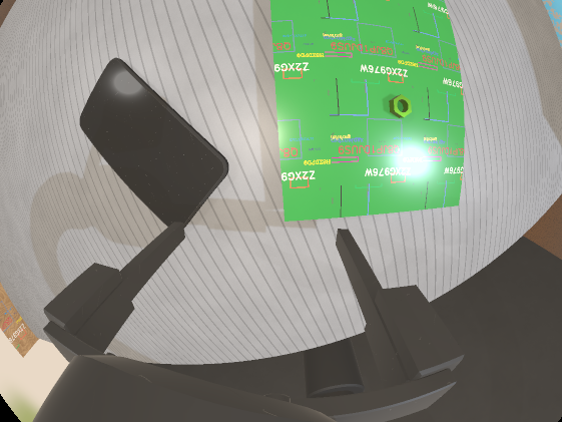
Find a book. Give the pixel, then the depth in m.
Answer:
(351, 82), 0.110 m

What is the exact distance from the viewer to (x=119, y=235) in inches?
6.70

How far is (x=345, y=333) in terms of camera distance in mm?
204

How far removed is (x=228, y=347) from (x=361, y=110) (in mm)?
266

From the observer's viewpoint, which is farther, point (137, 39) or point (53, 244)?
point (53, 244)

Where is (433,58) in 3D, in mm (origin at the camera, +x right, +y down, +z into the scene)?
(107, -106, 98)

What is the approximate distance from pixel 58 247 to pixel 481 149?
508 mm

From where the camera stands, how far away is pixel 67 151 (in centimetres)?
14.3

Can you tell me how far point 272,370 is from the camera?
0.431m

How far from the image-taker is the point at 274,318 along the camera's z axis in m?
0.195

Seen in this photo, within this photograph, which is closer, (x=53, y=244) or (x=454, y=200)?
(x=454, y=200)

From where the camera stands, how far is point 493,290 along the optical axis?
31.5 cm

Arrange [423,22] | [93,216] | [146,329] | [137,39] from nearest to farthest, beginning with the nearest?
[423,22] → [137,39] → [93,216] → [146,329]

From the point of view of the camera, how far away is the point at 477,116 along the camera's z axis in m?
0.125

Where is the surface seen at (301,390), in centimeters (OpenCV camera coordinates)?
(3.8, 38.8, 35.6)

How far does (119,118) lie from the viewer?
0.417ft

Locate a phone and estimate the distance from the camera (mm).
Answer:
(150,145), 135 mm

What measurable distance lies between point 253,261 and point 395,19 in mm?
213

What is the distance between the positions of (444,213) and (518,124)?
15.5 cm

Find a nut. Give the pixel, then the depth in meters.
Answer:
(403, 102), 0.110 meters
